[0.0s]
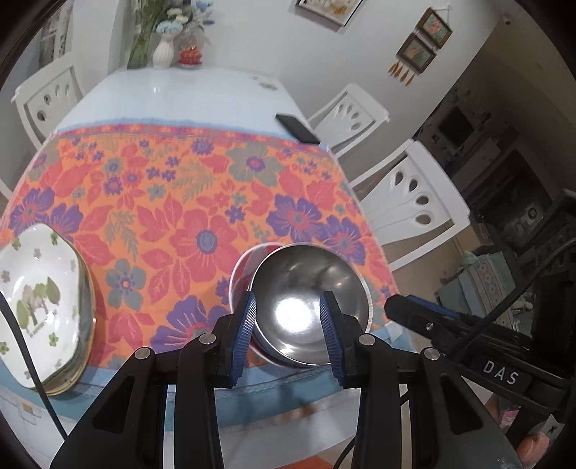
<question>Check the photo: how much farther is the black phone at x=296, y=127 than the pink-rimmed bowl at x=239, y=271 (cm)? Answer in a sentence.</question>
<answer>The black phone at x=296, y=127 is 37.7 centimeters farther back.</answer>
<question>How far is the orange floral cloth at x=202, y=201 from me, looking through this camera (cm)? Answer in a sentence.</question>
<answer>The orange floral cloth at x=202, y=201 sits about 32.3 centimeters away.</answer>
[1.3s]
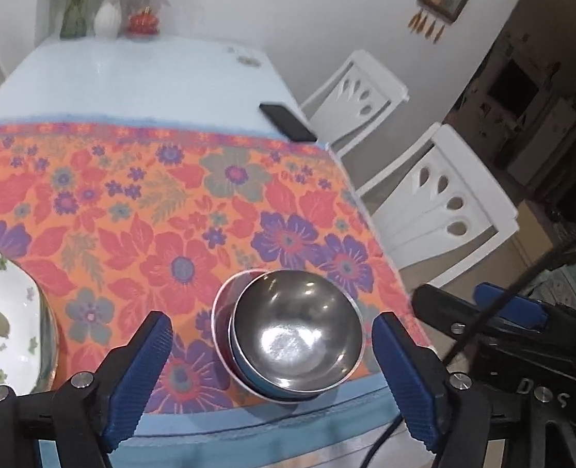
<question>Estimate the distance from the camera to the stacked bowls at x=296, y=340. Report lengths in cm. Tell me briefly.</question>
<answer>Around 28.4 centimeters.</answer>
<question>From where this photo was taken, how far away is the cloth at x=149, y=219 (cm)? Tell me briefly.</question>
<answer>39.1 centimeters from the camera.</answer>
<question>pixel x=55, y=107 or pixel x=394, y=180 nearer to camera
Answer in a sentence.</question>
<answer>Pixel x=55, y=107 is nearer.</answer>
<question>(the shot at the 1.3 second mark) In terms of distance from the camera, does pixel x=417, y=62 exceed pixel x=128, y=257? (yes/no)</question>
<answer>Yes.</answer>
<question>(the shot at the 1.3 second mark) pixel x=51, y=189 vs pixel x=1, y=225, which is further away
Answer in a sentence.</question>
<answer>Pixel x=51, y=189 is farther.</answer>
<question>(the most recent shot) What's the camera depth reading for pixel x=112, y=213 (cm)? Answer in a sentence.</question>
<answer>I'd say 37.2 centimeters.</answer>
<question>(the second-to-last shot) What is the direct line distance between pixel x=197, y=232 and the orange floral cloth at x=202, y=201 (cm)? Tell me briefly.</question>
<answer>Roughly 5.8 centimeters.</answer>
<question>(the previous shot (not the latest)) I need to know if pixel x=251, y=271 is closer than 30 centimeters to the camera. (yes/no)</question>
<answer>Yes.</answer>
